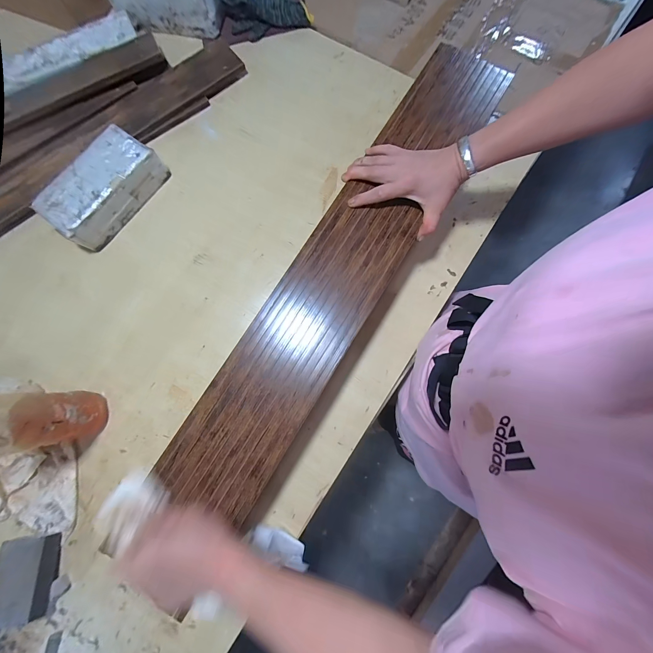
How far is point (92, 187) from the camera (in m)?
0.469
